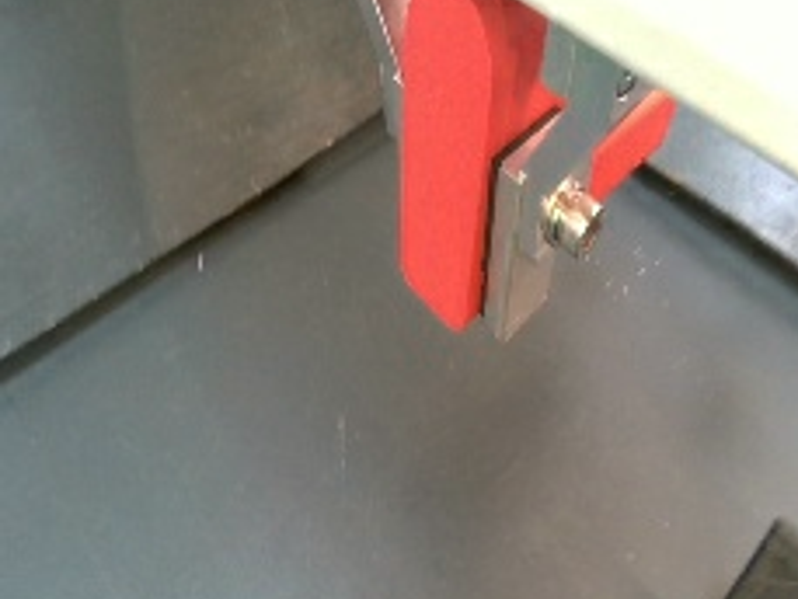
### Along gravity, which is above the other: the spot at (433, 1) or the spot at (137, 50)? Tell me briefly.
Of the spot at (433, 1) and the spot at (137, 50), the spot at (433, 1) is higher.

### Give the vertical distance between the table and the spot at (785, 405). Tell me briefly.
Measured up from the table, the spot at (785, 405) is at 0.0 cm.

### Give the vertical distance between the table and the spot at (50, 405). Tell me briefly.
Measured up from the table, the spot at (50, 405) is at 0.0 cm.

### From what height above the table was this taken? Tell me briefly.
The lens's height over the table is 16.0 cm.

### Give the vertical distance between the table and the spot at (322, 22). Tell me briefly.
Relative to the table, the height of the spot at (322, 22) is 3.6 cm.

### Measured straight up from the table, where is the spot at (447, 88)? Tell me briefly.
Measured up from the table, the spot at (447, 88) is at 9.9 cm.

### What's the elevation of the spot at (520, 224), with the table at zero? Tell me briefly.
Measured up from the table, the spot at (520, 224) is at 8.2 cm.

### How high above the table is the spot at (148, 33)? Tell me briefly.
The spot at (148, 33) is 5.1 cm above the table.

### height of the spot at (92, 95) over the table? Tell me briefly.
Relative to the table, the height of the spot at (92, 95) is 4.4 cm.

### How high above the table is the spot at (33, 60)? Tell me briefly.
Measured up from the table, the spot at (33, 60) is at 5.4 cm.

